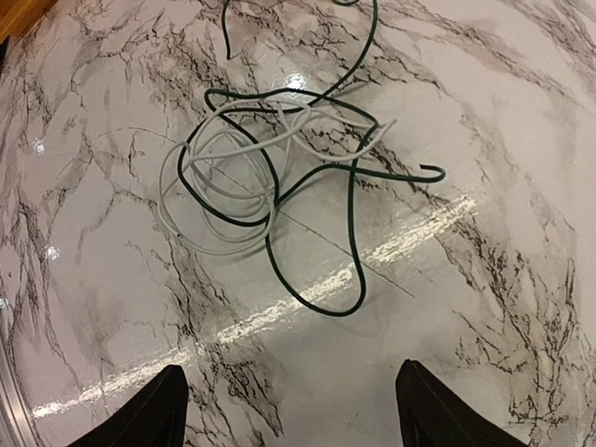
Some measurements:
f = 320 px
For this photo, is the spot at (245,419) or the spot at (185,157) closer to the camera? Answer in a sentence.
Between the spot at (185,157) and the spot at (245,419), the nearer to the camera turns out to be the spot at (245,419).
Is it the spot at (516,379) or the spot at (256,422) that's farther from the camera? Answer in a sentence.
Of the two, the spot at (516,379) and the spot at (256,422), the farther is the spot at (256,422).
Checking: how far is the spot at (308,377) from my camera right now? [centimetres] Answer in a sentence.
The camera's distance to the spot at (308,377) comes out to 12.8cm.
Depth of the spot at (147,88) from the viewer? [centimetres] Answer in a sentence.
The camera sees the spot at (147,88) at a depth of 18.4cm.
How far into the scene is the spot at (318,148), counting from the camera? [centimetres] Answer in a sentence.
The distance between the lens and the spot at (318,148) is 14.7cm.
